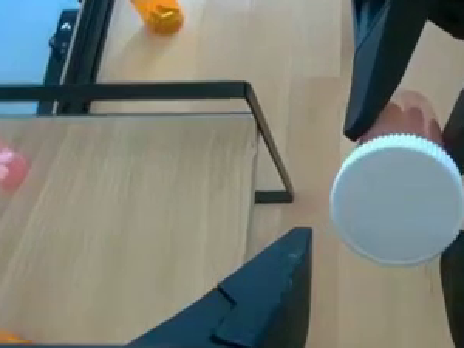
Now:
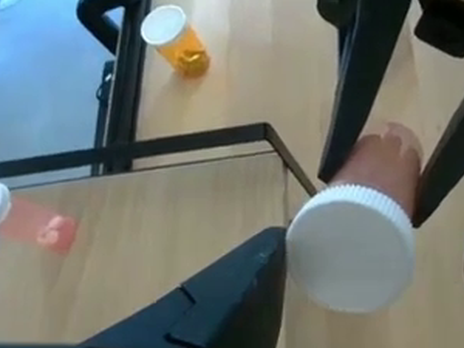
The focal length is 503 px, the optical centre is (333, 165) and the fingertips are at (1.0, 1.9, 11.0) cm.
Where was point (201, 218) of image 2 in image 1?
[165, 174]
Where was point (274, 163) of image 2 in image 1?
[248, 125]
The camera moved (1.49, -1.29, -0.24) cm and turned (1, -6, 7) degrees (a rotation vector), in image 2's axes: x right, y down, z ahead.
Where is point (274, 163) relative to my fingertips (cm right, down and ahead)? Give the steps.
Match in image 1: (248, 125)
Lens distortion: small
Without the rotation = (248, 125) rotated by (-1, 6, -7) degrees = (298, 142)
Disparity in x = 298 - 274 = 24 px
Pixels from centre = 298 - 333 = -35 px
Depth = (focal length * move right - pixels from centre * move ahead) / disparity = (503 * 1.49 - (-35) * (-0.24)) / 24 = (749.47 - 8.4) / 24 = 741.07 / 24 = 30.9 cm
Right of the camera = (x - centre x) * depth / focal length = (274 - 333) * 30.9 / 503 = -3.6 cm
Down from the camera = (y - centre y) * depth / focal length = (163 - 165) * 30.9 / 503 = -0.1 cm
From the fingertips = (right, down, depth) - fingertips = (-3.6, -0.1, 30.9) - (1.0, 1.9, 11.0) = (-4.6, -2.0, 19.9) cm
Between the fingers? no
